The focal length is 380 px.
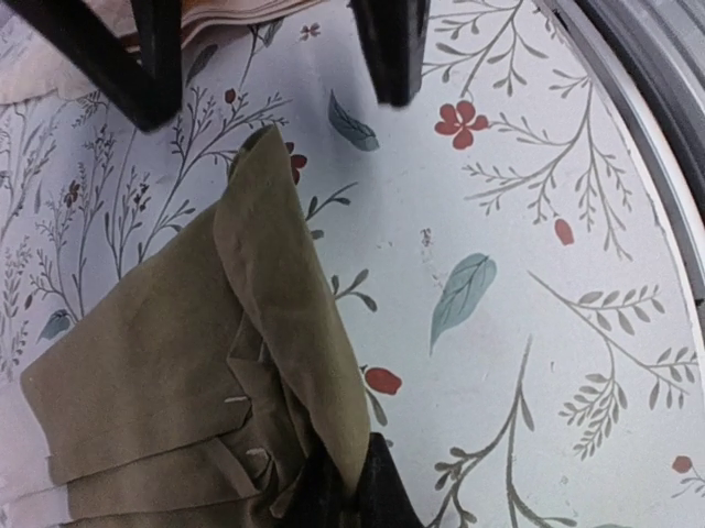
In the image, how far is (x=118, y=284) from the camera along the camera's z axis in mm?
128

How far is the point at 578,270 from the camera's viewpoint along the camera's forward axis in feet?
0.32

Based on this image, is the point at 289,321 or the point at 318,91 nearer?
the point at 289,321

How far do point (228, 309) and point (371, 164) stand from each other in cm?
6.5

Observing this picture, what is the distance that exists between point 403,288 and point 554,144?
0.07 meters

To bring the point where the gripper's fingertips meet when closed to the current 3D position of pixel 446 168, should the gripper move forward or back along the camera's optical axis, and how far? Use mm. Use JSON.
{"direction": "forward", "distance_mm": 20}

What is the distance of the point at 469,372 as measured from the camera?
0.10m

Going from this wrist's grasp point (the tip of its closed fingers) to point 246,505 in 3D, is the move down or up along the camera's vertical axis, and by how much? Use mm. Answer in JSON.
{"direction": "down", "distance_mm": 22}

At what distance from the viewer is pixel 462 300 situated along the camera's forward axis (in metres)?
0.10

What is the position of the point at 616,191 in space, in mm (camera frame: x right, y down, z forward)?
(86, -22, 99)

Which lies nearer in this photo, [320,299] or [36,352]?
[320,299]

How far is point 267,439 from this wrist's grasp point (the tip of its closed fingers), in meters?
0.02

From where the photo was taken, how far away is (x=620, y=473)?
7.9 centimetres

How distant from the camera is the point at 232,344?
107 millimetres

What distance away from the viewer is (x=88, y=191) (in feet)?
0.50

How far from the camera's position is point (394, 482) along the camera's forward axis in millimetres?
67

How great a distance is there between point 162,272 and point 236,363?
1.77 inches

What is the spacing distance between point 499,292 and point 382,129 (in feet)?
0.22

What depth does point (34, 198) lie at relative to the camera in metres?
0.17

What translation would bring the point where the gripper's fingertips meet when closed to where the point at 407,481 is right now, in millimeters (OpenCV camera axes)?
(16, 12, 0)

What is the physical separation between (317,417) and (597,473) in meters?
0.08

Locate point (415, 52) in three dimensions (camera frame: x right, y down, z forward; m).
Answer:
(0.013, -0.040, 0.064)

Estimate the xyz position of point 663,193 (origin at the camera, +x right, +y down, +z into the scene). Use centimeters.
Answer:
(10.6, -2.2, 9.5)

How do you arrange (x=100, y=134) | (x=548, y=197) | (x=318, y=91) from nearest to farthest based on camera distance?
(x=548, y=197) < (x=318, y=91) < (x=100, y=134)

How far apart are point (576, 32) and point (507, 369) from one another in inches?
5.34

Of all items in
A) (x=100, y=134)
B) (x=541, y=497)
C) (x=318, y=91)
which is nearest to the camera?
(x=541, y=497)
